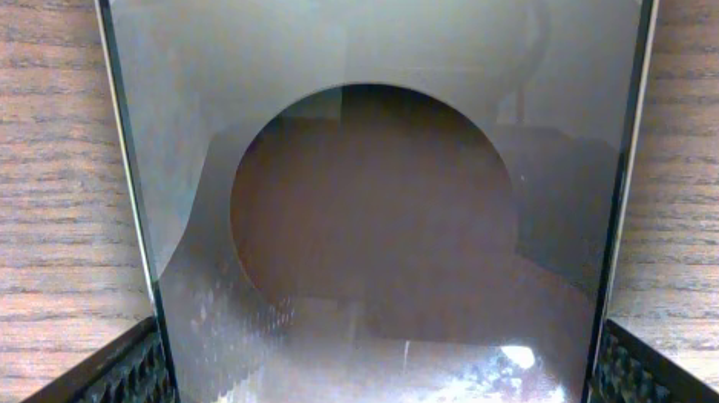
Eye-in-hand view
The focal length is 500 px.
wrist image vertical delta from the tool axis to the phone (cm; positive means up) ... +6
the phone range from camera (cm) ... 7
